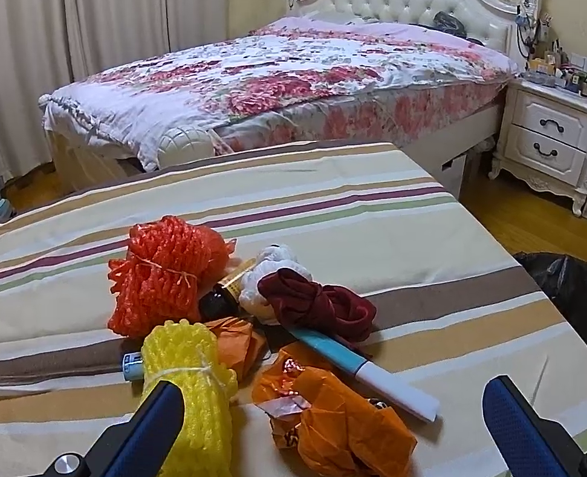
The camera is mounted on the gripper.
How long would a straight line from the point at (379, 210) to the point at (358, 75) be in m? Just the number.
Answer:
0.702
If I'm looking through this camera, how far away is the floral-covered bed at pixel (279, 81) in m? Just the number.
Answer:
0.772
Distance to the striped tablecloth at pixel (25, 311) exceeds distance to the white-and-teal pen at pixel (376, 378) by how much in m? Just the number.
Answer:
0.082
Camera-to-dark red cloth at pixel (321, 305) range in m? Just the number.
Answer:
0.196
In terms of distance from the camera, does the point at (107, 156) exceed the point at (497, 325)? Answer yes or no.
Answer:
Yes.
